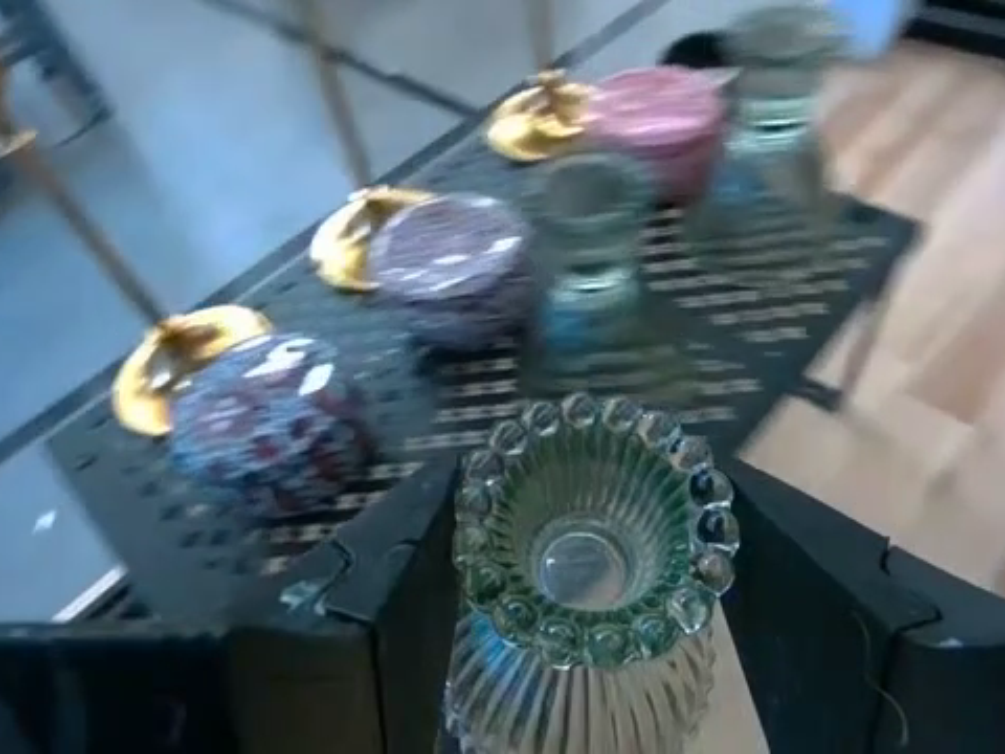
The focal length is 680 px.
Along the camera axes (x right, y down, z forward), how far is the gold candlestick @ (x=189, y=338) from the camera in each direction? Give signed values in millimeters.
(-158, -21, 317)
